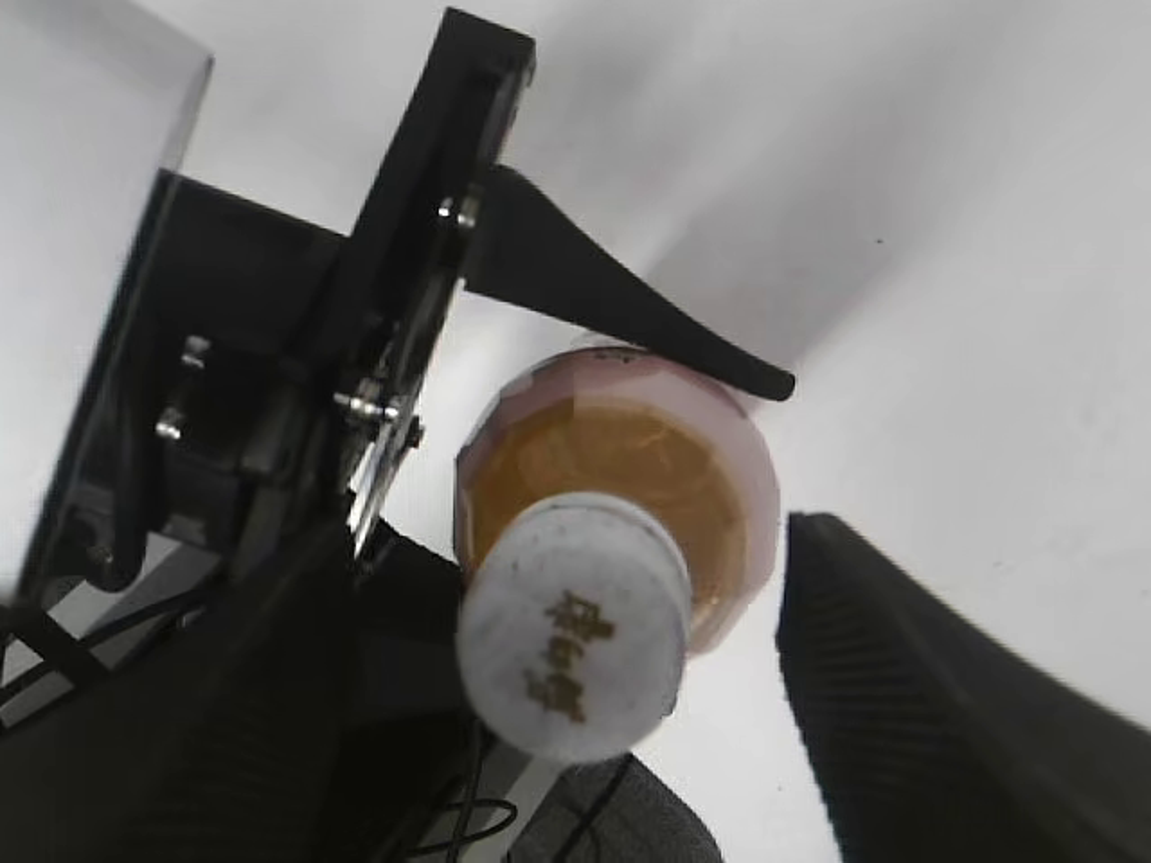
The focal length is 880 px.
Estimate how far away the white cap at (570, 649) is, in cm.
11.4
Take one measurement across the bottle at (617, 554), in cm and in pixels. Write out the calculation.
True span ≈ 5.9 cm
Edge pixels: (457, 554), (774, 554)
Span in the image = 774 - 457 = 317 px
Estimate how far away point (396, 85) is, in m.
0.329
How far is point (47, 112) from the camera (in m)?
0.092
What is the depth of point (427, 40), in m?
0.325
